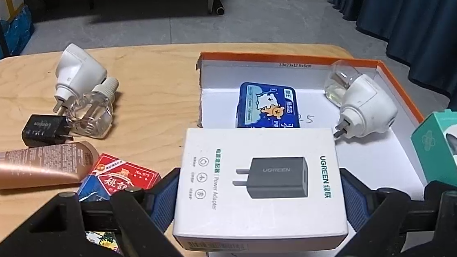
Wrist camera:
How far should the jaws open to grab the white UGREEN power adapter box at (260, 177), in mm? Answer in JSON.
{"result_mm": 72}

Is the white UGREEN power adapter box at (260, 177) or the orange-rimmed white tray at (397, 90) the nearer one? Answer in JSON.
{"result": "white UGREEN power adapter box"}

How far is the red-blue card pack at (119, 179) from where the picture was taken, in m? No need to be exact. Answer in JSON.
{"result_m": 0.23}

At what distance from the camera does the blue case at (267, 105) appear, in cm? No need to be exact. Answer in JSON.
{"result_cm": 30}

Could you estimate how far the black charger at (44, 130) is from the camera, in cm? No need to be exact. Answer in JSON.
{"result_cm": 24}

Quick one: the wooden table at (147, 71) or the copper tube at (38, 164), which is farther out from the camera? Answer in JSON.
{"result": "wooden table"}

